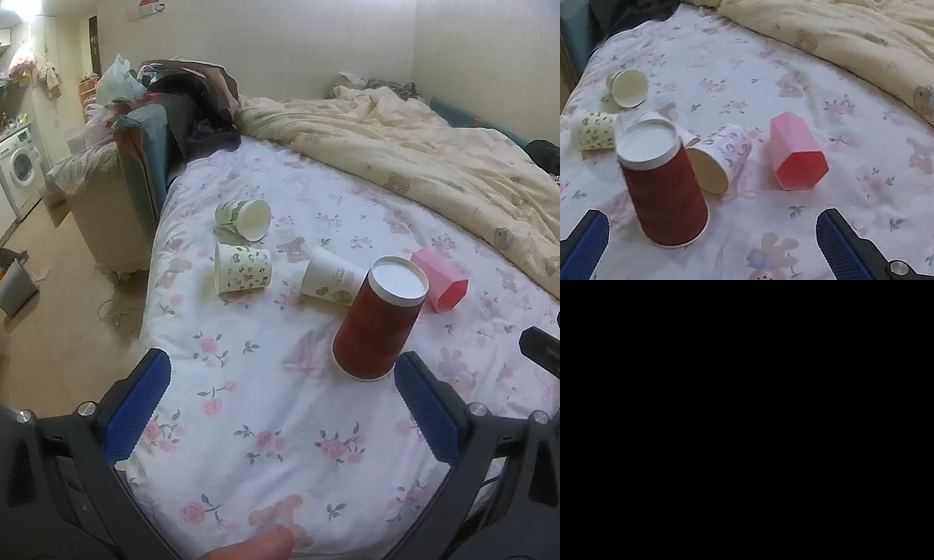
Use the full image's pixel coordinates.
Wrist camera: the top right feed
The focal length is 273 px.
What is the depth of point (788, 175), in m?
0.306
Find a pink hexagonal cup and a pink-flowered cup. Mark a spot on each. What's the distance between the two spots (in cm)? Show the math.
Pink hexagonal cup: pixel (796, 158), depth ≈ 29.1 cm
Pink-flowered cup: pixel (720, 162), depth ≈ 29.7 cm
Offset in the image plane ≈ 8.4 cm
Depth offset = 29.7 − 29.1 = 0.6 cm
Straight-line distance = √(offset in the image plane² + depth offset²) = √(8.4² + 0.6²) = 8.4 cm
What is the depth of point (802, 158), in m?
0.290
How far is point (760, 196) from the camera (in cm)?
31.8
